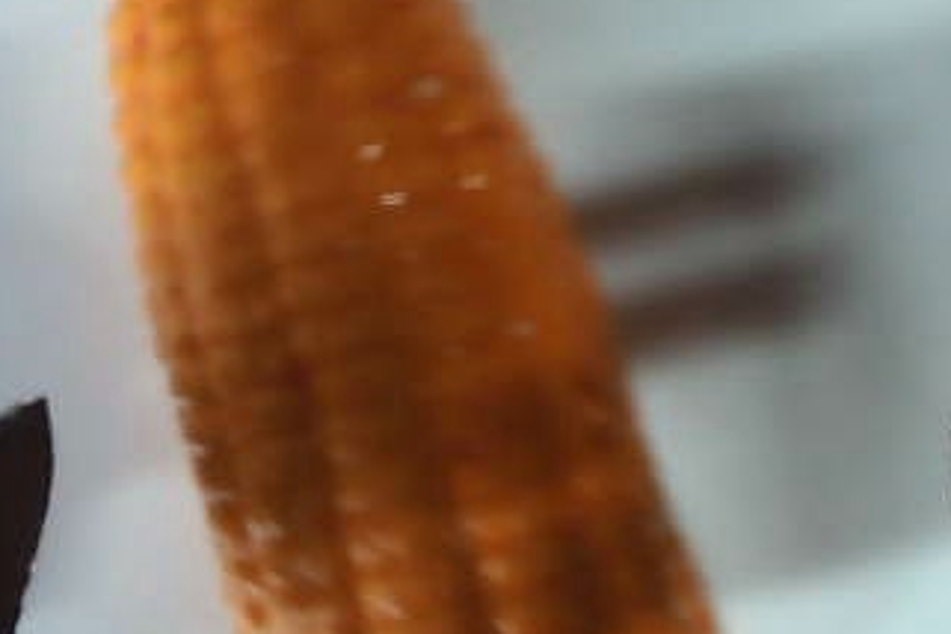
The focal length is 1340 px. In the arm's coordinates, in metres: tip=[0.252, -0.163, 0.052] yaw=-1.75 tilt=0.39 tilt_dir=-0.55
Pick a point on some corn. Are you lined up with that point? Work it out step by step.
Corn: at (434, 439)
Going straight down, the gripper lands at: (510, 443)
Error right in the picture ≈ -0.009 m
Error up in the picture ≈ 0.006 m
Picture right, in the arm's axes = (cos(yaw), sin(yaw)) = (cos(-1.75), sin(-1.75)) = (-0.178, -0.984)
Picture up, in the arm's axes = (-sin(yaw), cos(yaw)) = (0.984, -0.178)
Move = error right × picture right + error up × picture up = -0.009 × (-0.178, -0.984) + 0.006 × (0.984, -0.178) = (0.008, 0.008) m
Target = tip + move = (0.252, -0.163) + (0.008, 0.008) = (0.260, -0.155) m
Distance to move = √(0.008² + 0.008²) = 0.011 m
Lined up (within 0.02 m)? 0.011 < 0.02, so yes
